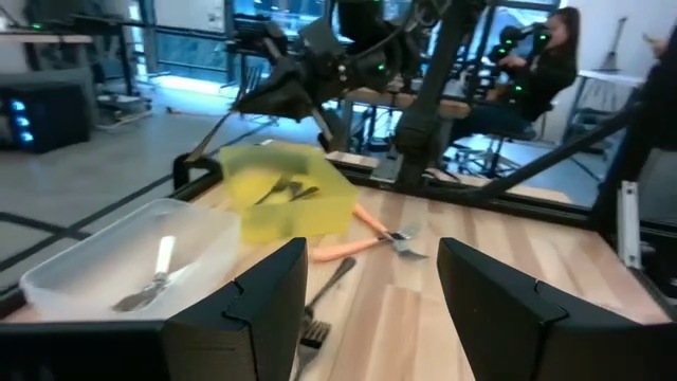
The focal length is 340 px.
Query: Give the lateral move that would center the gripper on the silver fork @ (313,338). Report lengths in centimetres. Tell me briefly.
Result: Roughly 4.0 cm to the left for the silver fork @ (313,338).
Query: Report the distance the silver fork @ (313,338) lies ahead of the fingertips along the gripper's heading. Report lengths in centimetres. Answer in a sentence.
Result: That'd be 18.2 cm.
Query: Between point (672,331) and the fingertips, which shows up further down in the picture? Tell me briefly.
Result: In the picture, point (672,331) appears further down.
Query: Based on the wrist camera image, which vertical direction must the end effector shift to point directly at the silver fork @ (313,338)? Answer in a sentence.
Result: It's down.
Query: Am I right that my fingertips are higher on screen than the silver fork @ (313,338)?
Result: Yes.
